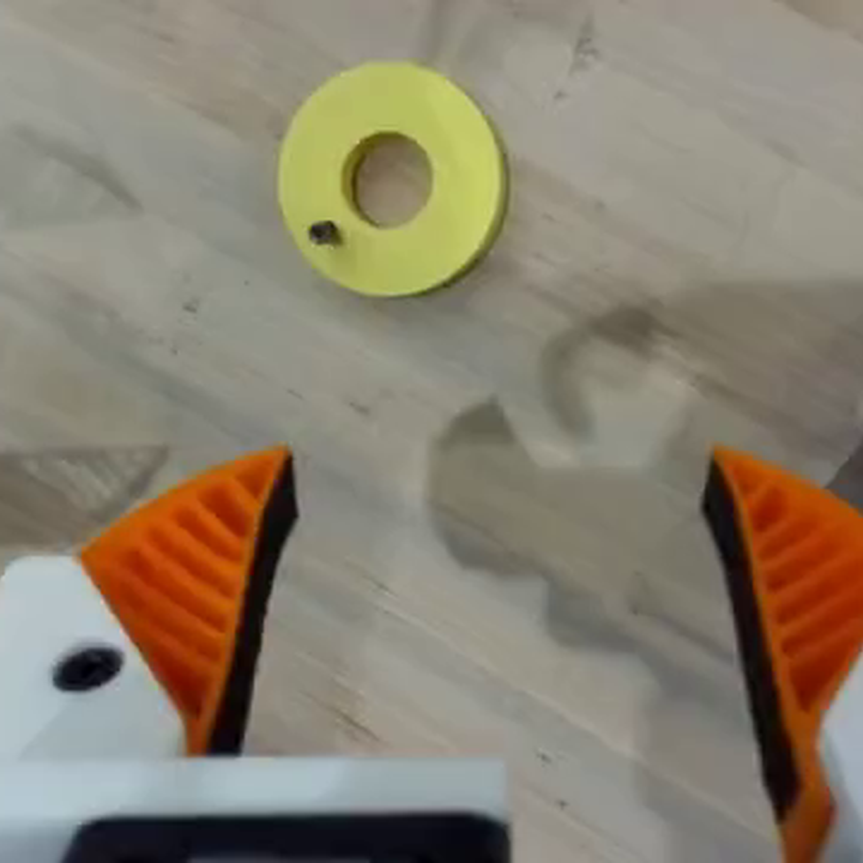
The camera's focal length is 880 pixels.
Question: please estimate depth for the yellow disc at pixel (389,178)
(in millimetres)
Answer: about 354 mm

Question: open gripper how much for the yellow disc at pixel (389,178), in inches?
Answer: about 3.5 in

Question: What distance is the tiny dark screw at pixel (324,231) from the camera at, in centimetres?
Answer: about 34.1 cm

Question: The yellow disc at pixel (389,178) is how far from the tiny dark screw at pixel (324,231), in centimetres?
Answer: about 3.7 cm

